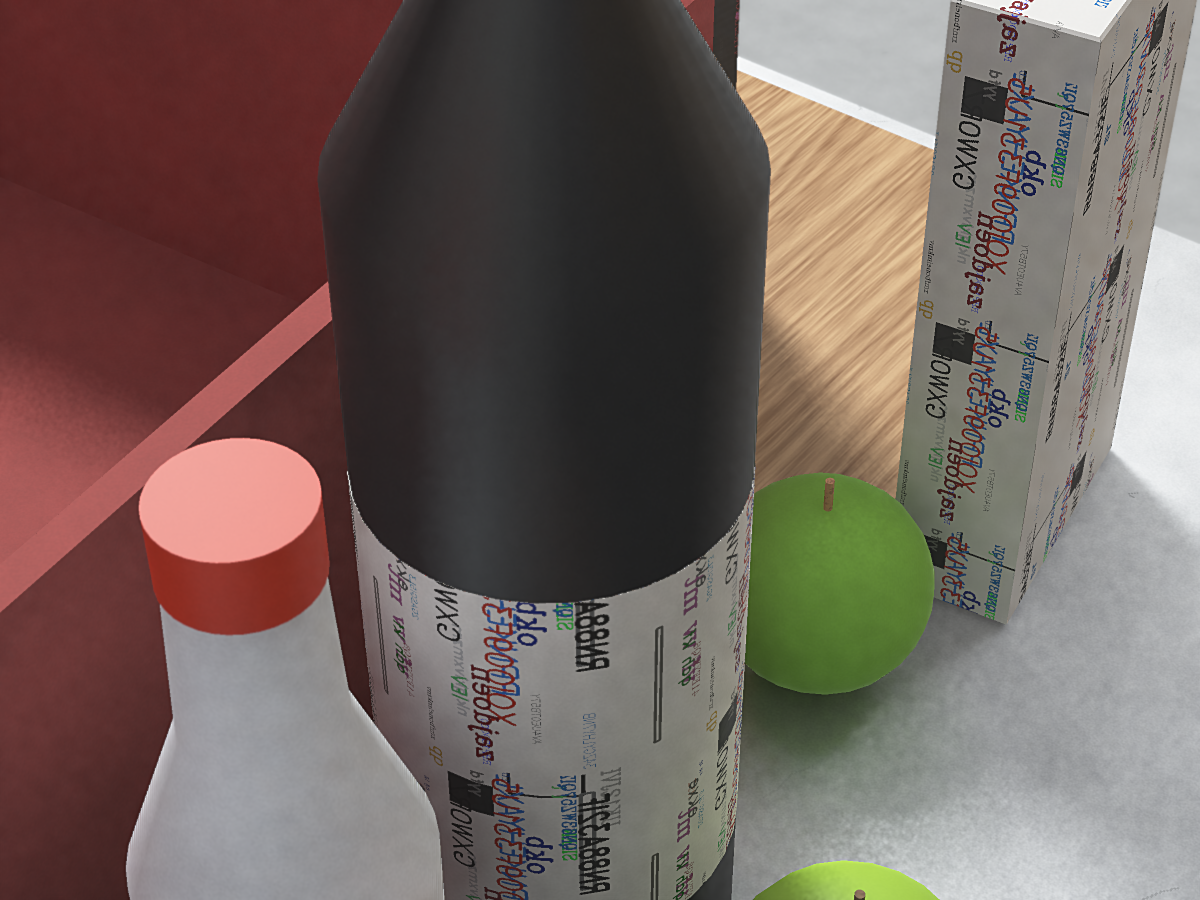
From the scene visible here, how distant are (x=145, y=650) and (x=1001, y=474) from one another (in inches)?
10.10

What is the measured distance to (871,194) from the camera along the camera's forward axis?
842 millimetres

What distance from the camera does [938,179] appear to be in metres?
0.599

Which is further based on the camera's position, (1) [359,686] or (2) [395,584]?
(1) [359,686]

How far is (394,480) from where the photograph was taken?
1.543 feet

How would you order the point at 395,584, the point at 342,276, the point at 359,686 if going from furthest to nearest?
the point at 359,686
the point at 395,584
the point at 342,276

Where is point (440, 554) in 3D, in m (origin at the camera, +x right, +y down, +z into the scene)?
(-0.032, 0.021, 0.475)

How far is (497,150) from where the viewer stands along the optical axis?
41.8cm

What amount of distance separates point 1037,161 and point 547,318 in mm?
199

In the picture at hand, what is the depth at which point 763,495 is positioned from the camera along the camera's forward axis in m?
0.649

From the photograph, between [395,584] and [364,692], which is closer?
[395,584]

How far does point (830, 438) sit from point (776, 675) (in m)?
0.123

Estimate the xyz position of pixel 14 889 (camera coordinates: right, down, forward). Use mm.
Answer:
(-123, 92, 494)

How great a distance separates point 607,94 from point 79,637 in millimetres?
161

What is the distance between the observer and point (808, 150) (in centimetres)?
86.2

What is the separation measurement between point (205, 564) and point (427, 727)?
147 millimetres

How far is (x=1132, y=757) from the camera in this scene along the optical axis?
64.8 cm

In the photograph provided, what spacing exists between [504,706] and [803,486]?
0.172m

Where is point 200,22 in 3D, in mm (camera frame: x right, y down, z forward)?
(-125, -134, 736)

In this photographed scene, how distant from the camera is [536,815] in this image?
20.56 inches

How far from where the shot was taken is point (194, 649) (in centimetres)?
39.5

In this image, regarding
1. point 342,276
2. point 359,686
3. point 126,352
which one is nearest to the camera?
point 342,276
